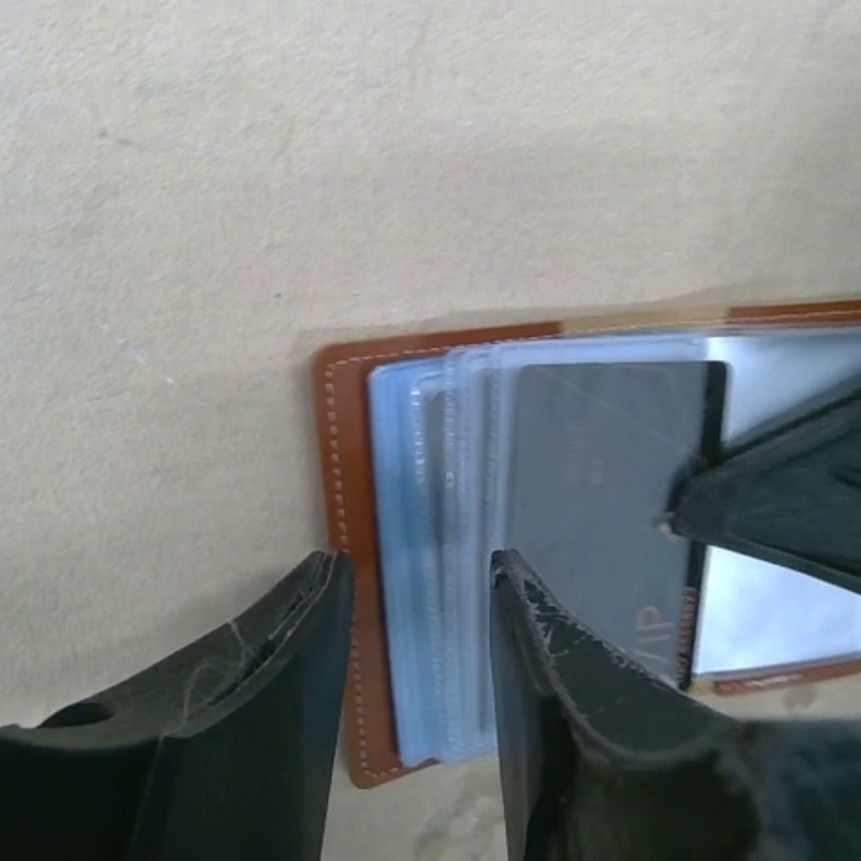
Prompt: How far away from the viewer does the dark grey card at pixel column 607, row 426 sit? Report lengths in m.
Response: About 0.175 meters

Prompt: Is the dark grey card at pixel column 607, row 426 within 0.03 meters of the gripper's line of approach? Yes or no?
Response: No

